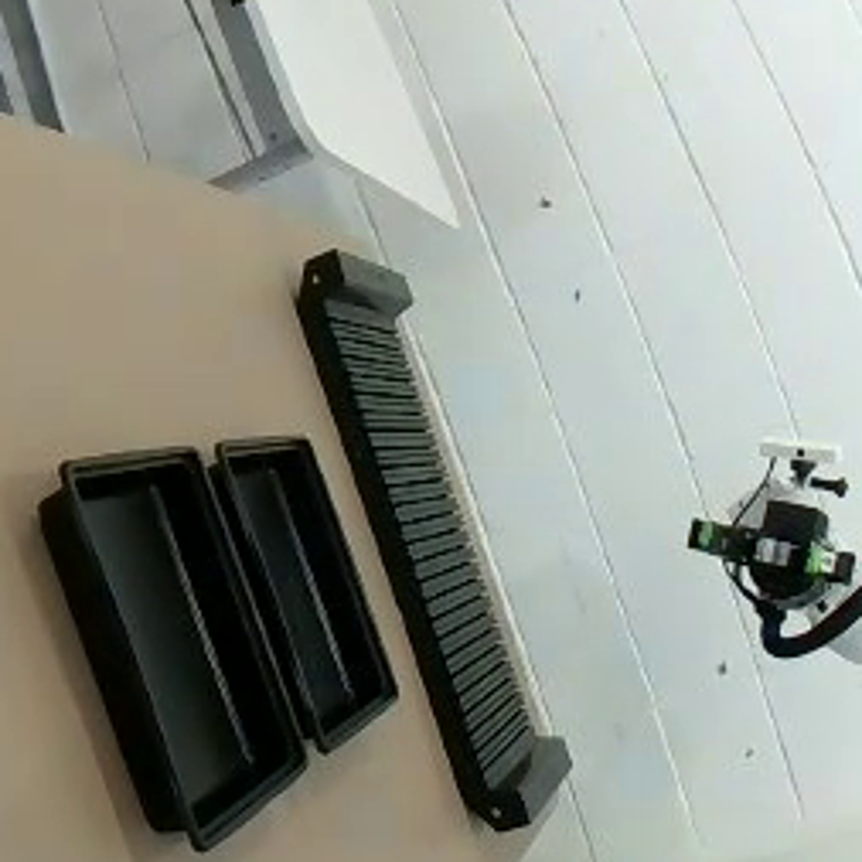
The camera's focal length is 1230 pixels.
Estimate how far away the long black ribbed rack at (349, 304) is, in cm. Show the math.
True size ≈ 47.5 cm
Edges: (337, 254), (529, 818)
Apparent size = √((529 − 337)² + (818 − 254)²) = 596 px
Depth = focal length × true size ÷ apparent size = 1230 × 47.5 ÷ 596 = 98.0 cm
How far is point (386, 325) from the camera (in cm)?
108.6
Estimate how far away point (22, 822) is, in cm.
48.9
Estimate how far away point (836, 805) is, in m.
1.949
